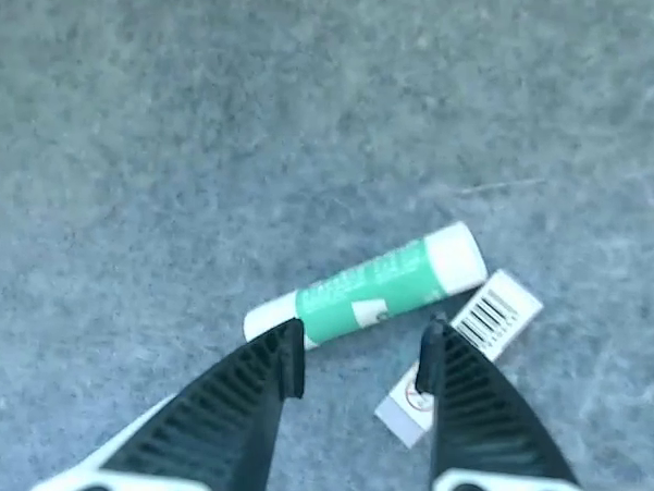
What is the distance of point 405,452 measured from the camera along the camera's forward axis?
16.7 cm

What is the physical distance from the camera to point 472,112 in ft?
0.509

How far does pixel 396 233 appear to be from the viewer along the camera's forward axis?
0.544 ft

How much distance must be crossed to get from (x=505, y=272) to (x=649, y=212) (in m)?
0.044

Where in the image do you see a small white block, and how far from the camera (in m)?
(497, 311), 0.140 m

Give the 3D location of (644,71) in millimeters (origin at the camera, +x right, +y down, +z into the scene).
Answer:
(90, -49, 137)

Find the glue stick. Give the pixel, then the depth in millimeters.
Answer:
(363,286), 152 millimeters

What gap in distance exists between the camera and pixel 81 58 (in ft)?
0.713

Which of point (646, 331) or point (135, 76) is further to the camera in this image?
point (135, 76)

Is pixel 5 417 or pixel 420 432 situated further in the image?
pixel 5 417

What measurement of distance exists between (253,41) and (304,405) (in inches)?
5.37

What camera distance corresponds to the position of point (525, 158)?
0.492 ft

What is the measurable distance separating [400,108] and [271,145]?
5.0cm

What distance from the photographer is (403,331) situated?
0.166 meters

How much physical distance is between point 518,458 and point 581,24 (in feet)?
0.410

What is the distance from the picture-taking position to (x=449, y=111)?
0.518 ft

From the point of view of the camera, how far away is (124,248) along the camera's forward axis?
8.36 inches

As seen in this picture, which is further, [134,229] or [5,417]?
[5,417]

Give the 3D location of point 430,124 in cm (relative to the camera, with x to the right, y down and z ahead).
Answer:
(3.4, -4.0, 16.0)
